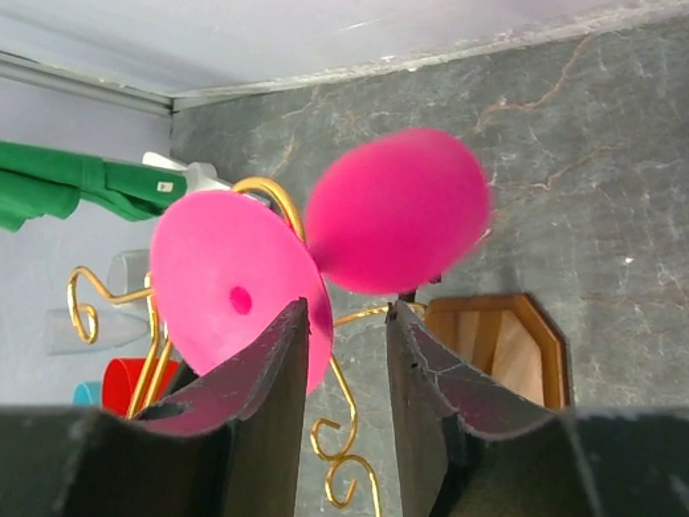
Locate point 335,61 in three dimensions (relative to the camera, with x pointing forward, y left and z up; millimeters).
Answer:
(518, 8, 198)

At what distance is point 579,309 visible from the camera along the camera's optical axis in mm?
366

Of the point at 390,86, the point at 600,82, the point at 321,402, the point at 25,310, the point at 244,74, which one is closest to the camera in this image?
the point at 600,82

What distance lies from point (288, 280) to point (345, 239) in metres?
0.045

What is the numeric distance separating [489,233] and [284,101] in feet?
1.099

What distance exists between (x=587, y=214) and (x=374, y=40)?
0.230 m

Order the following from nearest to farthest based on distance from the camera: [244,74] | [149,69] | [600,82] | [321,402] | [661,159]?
1. [661,159]
2. [600,82]
3. [321,402]
4. [244,74]
5. [149,69]

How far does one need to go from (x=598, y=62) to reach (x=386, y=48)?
0.178 m

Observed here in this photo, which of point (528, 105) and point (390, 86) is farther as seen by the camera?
point (390, 86)

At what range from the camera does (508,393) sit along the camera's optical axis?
0.084 metres

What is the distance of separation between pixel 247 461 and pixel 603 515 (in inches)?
1.62

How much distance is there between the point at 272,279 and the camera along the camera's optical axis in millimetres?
163

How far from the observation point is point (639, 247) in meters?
0.339

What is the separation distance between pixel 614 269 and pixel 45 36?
646mm

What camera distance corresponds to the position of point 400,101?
499 millimetres

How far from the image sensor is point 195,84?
28.82 inches

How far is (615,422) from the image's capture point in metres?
0.034

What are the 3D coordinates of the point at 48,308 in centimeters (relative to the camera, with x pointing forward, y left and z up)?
(83.8, 47.9, -8.0)

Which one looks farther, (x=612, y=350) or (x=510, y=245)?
(x=510, y=245)

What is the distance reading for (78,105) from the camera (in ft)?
2.735

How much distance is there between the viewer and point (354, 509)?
0.516 meters

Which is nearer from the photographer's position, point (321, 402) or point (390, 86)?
point (390, 86)

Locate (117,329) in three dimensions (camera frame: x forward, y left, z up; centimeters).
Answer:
(63.3, 27.7, -8.6)
